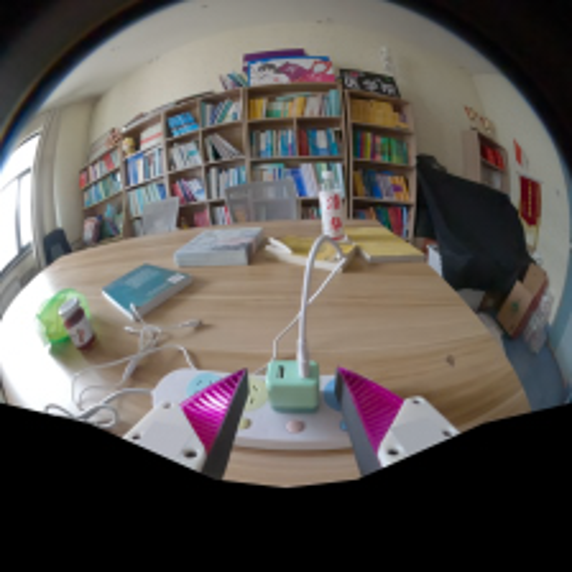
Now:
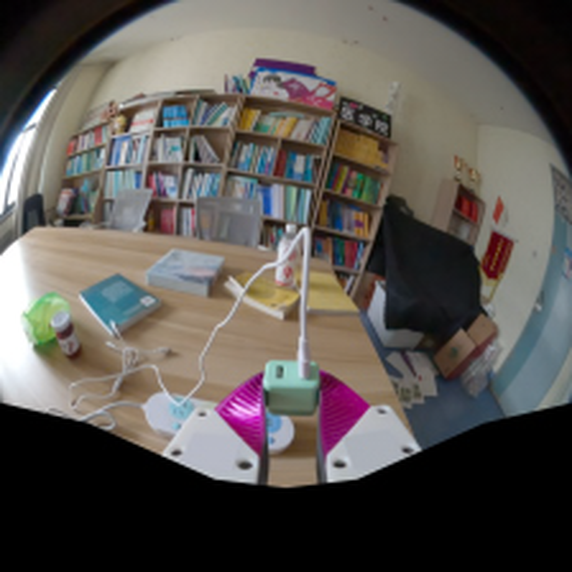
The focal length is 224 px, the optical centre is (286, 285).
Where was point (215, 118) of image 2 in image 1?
[224, 115]
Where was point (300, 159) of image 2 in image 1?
[320, 134]
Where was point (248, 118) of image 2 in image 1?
[257, 108]
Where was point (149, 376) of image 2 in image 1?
[172, 356]
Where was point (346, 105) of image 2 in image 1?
[347, 76]
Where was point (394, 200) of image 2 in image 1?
[424, 158]
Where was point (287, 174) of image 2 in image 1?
[312, 152]
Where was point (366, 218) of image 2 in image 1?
[402, 181]
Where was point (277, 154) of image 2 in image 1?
[296, 134]
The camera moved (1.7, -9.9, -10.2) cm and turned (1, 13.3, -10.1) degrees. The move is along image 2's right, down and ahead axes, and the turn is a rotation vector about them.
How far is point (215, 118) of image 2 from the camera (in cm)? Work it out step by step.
In image 1: (224, 115)
Lens distortion: too large to triangulate
Depth by eye ~ 143.9 cm
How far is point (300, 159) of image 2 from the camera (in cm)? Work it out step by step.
In image 1: (320, 134)
Lens distortion: too large to triangulate
Depth by eye ~ 166.7 cm
